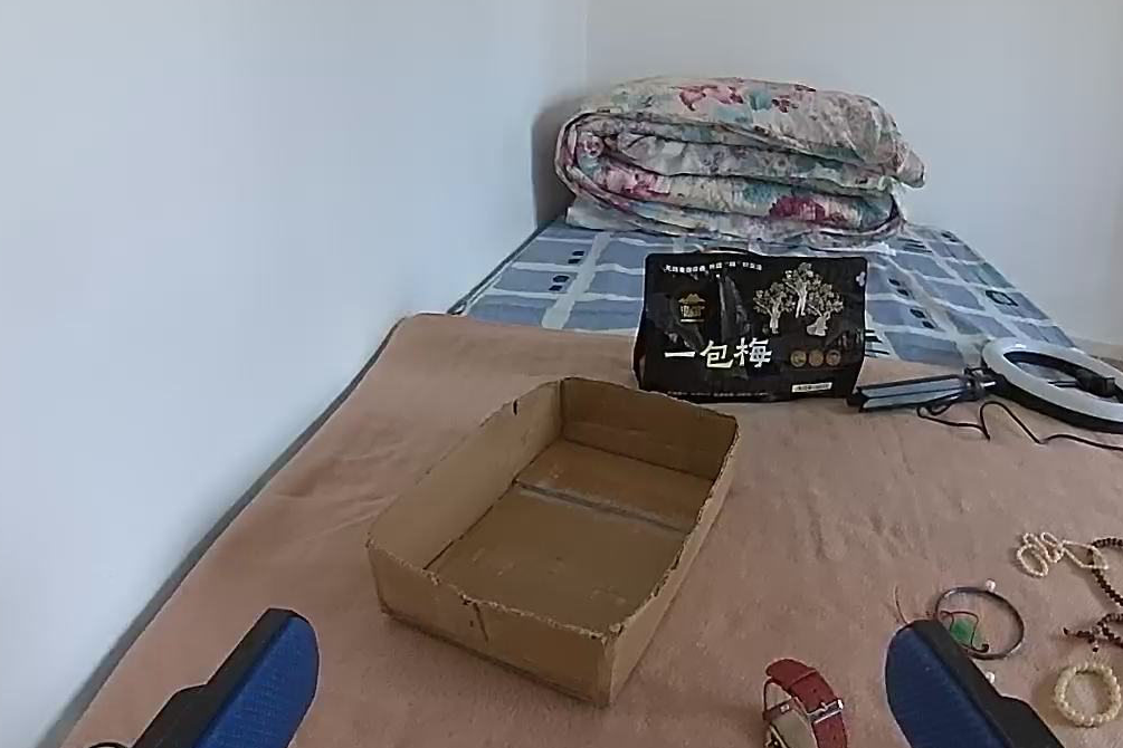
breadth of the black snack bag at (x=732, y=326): 15 cm.
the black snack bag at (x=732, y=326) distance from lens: 67 cm.
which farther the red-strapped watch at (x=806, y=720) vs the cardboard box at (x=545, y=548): The cardboard box.
